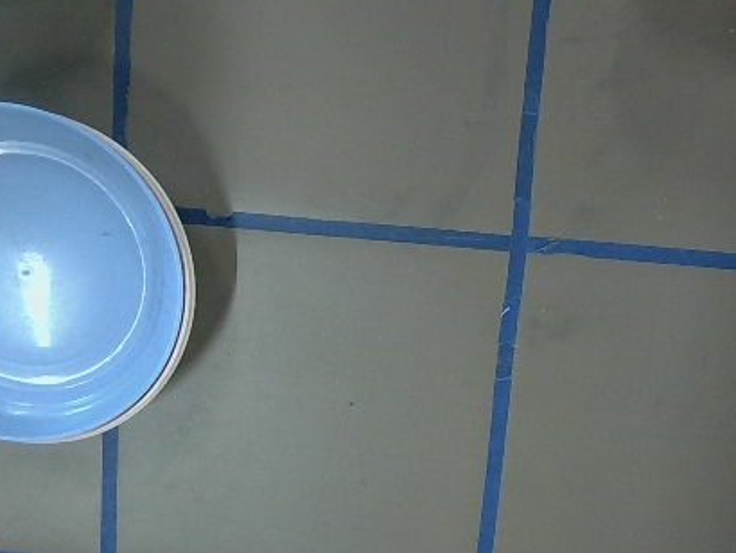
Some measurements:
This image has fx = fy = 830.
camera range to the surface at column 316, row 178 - 511 mm
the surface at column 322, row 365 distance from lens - 527 mm
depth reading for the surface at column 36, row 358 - 538 mm
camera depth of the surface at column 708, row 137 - 484 mm
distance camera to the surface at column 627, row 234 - 496 mm
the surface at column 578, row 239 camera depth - 500 mm
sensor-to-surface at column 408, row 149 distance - 503 mm
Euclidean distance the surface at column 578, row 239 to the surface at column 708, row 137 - 95 mm
